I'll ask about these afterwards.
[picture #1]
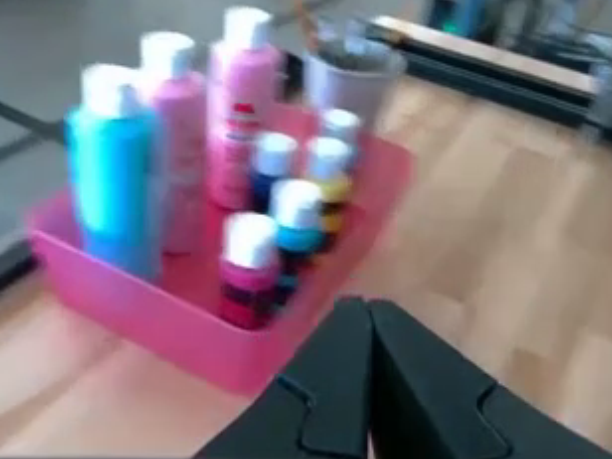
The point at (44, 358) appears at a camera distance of 40.6 cm.
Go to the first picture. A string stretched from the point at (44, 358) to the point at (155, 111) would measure 17.2 cm.
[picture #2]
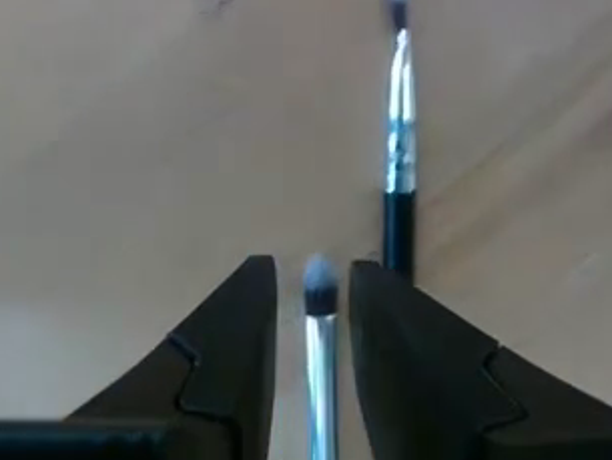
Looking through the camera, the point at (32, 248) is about 12.3 cm away.
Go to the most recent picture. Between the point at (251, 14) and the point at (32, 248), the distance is 6.2 cm.
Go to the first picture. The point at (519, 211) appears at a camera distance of 60.4 cm.
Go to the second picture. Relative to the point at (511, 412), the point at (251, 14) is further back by 5.8 cm.
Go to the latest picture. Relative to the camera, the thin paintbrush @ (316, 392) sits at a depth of 13.8 cm.
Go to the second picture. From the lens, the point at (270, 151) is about 12.7 cm away.
